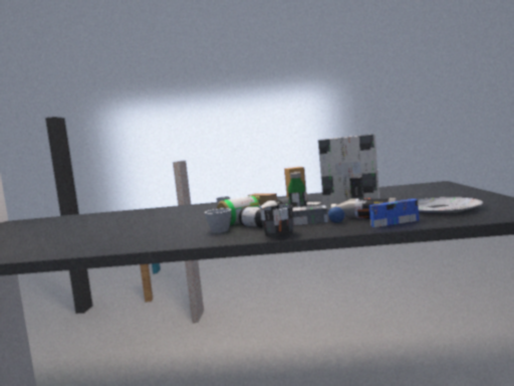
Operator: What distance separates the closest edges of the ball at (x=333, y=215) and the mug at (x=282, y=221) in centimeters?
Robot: 10.7 centimeters
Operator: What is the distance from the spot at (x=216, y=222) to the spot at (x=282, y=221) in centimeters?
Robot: 20.7 centimeters
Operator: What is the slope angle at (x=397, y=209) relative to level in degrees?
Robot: 90 degrees
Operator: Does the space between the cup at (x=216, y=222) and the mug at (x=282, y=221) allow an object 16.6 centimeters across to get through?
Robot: no
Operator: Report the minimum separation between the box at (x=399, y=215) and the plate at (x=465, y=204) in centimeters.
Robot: 4.6 centimeters
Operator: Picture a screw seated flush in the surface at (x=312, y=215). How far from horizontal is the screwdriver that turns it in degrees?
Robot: 0 degrees
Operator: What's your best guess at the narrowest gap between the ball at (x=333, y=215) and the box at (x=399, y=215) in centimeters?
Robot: 8.5 centimeters
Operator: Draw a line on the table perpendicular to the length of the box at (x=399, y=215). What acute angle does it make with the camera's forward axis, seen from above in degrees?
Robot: 14 degrees
